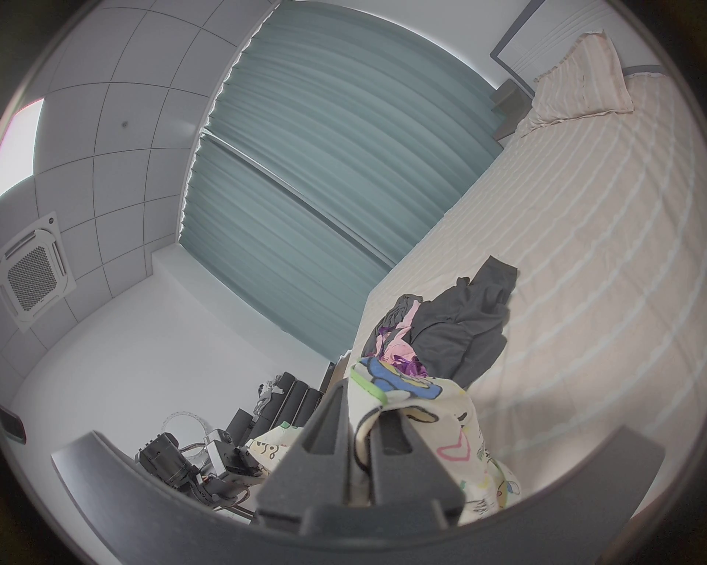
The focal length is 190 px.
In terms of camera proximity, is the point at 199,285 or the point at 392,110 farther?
the point at 199,285

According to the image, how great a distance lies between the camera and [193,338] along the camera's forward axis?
6.015ft

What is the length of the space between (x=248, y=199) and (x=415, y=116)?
1660 mm

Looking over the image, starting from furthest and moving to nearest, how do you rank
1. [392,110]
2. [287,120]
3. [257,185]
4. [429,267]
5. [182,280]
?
[182,280] > [257,185] > [287,120] > [392,110] > [429,267]

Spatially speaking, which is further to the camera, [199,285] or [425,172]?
[199,285]

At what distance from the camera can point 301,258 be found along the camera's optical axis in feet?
6.081

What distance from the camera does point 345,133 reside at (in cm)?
125.1

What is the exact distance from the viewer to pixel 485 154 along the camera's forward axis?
1.104m

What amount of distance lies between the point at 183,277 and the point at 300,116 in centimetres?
226.0

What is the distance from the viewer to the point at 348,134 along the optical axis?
4.099 feet

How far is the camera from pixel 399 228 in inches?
59.79

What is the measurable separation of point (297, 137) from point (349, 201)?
28.30 inches

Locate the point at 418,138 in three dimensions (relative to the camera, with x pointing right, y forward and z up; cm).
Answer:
(49.0, 117.0, 108.1)

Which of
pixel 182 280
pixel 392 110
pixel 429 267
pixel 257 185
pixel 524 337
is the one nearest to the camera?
pixel 524 337

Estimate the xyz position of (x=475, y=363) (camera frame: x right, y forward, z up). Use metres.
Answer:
(0.248, 0.328, -0.164)

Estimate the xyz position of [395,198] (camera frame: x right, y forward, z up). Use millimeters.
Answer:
(335, 1418, 665)

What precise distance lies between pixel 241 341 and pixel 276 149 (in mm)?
2058

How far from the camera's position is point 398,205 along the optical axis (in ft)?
4.719

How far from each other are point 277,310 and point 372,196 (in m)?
1.705

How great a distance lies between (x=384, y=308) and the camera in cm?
105.0

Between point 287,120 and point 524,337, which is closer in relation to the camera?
point 524,337

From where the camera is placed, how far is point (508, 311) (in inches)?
13.54

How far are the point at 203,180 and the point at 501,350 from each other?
8.910 feet
